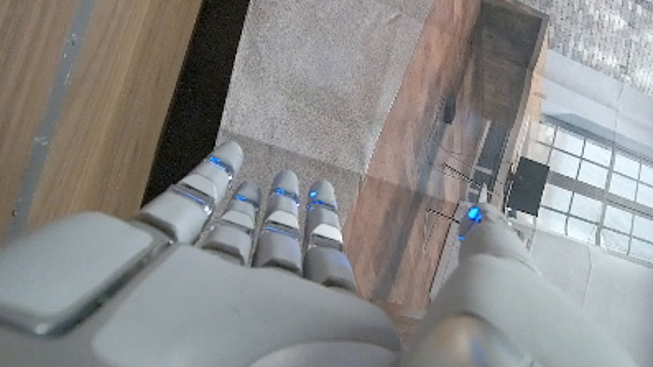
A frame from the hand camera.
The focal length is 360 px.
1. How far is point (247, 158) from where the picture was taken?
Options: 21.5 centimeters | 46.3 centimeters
46.3 centimeters
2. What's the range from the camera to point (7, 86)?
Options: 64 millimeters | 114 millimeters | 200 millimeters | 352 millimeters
200 millimeters
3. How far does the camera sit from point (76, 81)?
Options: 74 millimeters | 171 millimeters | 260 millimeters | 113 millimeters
260 millimeters
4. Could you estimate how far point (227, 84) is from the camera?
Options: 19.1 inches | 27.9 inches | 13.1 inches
19.1 inches
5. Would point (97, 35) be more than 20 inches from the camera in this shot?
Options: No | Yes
No
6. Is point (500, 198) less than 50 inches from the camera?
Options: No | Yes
Yes
